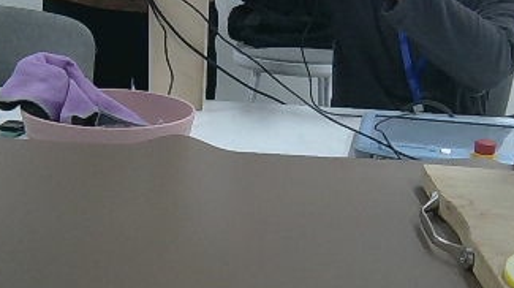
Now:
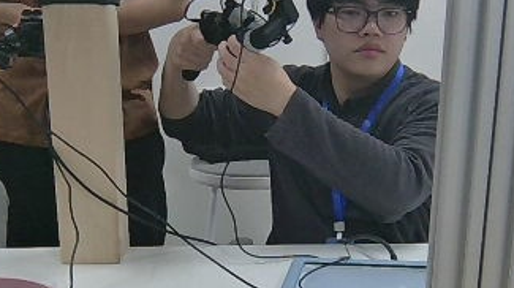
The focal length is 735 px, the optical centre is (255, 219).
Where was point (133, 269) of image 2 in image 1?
[215, 114]
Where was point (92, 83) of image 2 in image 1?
out of view
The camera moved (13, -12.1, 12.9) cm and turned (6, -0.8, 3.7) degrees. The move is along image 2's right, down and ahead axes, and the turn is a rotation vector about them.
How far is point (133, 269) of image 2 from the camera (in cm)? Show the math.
Match in image 1: (215, 114)
Lens distortion: small
Without the rotation = (215, 114) rotated by (-6, 0.8, -3.7) degrees = (221, 194)
Shift in x = 221 - 133 = 88 px
Pixels from centre = 221 - 255 = -34 px
Depth = (focal length * move right - pixels from centre * move ahead) / shift = (735 * 13 - (-34) * 12.9) / 88 = (9555 - (-438.6)) / 88 = 9993.6 / 88 = 113.6 cm
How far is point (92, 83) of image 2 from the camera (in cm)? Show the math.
Match in image 1: out of view, so can't triangulate
Estimated depth ~ 108.8 cm
